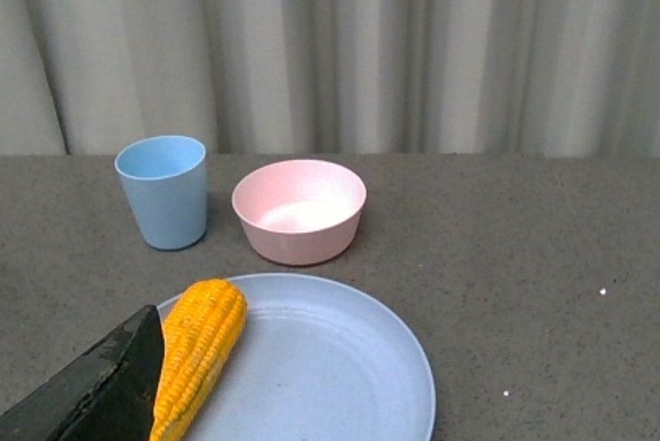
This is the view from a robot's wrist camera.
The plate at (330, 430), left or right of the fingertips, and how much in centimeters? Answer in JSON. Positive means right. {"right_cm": -2.8}
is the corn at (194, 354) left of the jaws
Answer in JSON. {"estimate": true}
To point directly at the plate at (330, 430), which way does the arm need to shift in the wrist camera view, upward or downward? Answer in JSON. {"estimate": "down"}
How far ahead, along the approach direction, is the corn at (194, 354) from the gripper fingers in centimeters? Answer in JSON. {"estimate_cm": 22.1}
